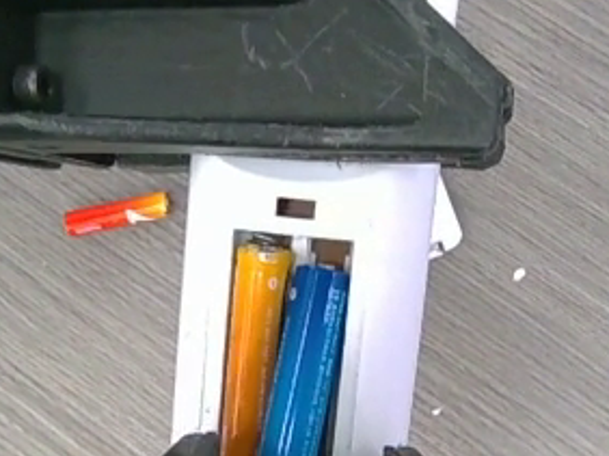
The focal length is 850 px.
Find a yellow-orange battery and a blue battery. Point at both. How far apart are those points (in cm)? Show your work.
Yellow-orange battery: pixel (262, 264), depth ≈ 14.7 cm
Blue battery: pixel (316, 318), depth ≈ 14.6 cm
Gap across the image ≈ 1.3 cm
Depth gap = 14.7 - 14.6 = 0.1 cm
Straight-line distance = √(gap across the image² + depth gap²) = √(1.3² + 0.1²) = 1.3 cm
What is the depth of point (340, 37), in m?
0.129
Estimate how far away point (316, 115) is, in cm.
13.2
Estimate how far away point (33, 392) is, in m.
0.350
